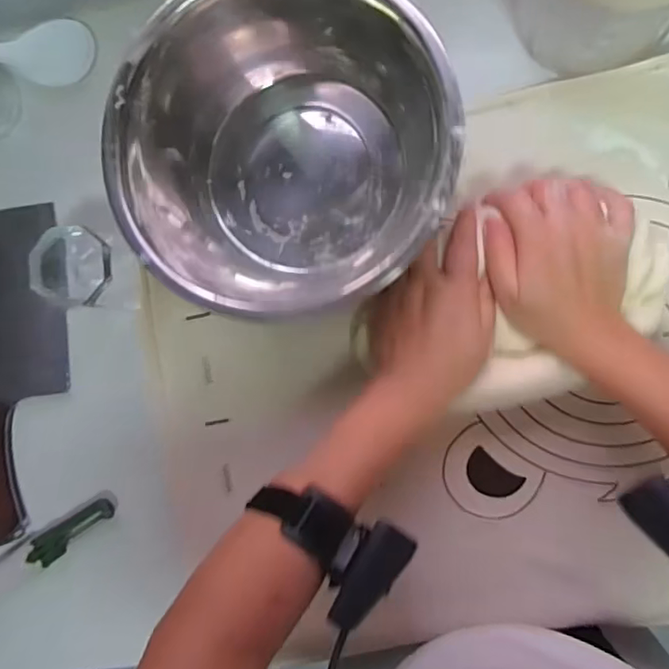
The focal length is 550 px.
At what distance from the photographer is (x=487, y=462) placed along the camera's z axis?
0.454 m

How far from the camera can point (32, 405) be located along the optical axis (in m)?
0.517

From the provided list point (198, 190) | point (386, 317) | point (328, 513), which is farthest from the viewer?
point (198, 190)

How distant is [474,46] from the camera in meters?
0.581

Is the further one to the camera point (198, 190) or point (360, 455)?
point (198, 190)

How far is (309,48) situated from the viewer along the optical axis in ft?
1.470

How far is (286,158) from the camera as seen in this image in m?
0.473

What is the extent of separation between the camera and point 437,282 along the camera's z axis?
395 millimetres

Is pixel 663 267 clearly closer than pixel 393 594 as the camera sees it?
Yes

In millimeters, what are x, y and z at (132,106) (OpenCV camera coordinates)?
(-150, -170, 404)

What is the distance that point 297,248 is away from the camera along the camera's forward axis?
1.557ft

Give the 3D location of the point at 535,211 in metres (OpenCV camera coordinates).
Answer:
(0.142, -0.087, 0.378)

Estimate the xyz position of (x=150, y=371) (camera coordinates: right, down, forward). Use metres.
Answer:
(-0.165, 0.033, 0.503)

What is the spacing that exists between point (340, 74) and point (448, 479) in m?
0.351

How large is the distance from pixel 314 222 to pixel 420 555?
288mm

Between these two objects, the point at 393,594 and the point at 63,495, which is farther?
the point at 63,495

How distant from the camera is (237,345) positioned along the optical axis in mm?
487

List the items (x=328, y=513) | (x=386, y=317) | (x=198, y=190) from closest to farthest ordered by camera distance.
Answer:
(x=328, y=513) < (x=386, y=317) < (x=198, y=190)

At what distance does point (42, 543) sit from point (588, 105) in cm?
58.7

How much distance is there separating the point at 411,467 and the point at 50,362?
33.8 centimetres

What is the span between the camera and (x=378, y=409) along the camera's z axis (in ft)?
1.243

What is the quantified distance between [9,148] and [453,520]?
550mm

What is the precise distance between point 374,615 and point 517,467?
162 millimetres
